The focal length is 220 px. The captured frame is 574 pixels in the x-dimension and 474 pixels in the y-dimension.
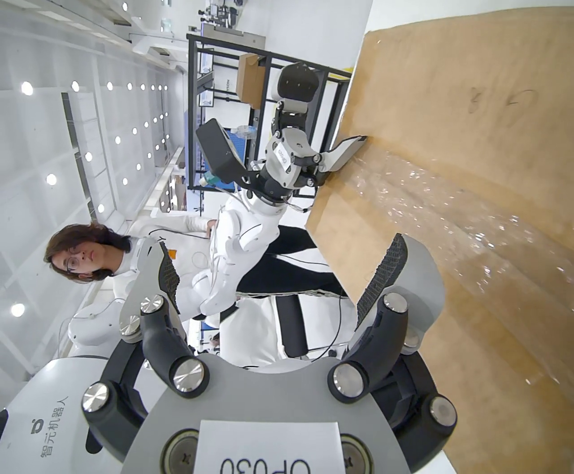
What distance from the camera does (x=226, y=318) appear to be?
1590 mm

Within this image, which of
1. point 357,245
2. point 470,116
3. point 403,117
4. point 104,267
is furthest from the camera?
point 104,267

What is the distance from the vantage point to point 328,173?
0.253m

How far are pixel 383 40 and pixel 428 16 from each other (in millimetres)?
46

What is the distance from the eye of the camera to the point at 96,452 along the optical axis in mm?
267

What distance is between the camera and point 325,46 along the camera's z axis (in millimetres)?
1800

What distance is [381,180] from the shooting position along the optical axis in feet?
0.617

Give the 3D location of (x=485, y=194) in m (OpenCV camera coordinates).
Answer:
(0.120, -0.021, 0.111)

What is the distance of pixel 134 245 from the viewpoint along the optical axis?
0.909m

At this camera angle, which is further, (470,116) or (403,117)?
(403,117)

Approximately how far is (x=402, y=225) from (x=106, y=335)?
0.583m

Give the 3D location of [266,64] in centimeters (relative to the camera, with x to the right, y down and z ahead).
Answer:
(-4.2, -85.0, 105.3)

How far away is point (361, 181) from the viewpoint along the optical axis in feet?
0.698

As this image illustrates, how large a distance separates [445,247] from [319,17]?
2673 millimetres

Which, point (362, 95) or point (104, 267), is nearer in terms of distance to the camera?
point (362, 95)

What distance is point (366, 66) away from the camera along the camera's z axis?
0.193 metres

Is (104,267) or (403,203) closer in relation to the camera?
(403,203)

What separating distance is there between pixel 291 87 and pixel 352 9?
1.956 m

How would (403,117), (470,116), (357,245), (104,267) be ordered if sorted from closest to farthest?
(470,116), (403,117), (357,245), (104,267)

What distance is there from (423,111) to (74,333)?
2.199ft

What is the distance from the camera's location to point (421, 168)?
0.150 metres

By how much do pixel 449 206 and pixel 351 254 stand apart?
4.38 inches

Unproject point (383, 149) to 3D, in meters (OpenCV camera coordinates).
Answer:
(0.095, -0.072, 0.183)
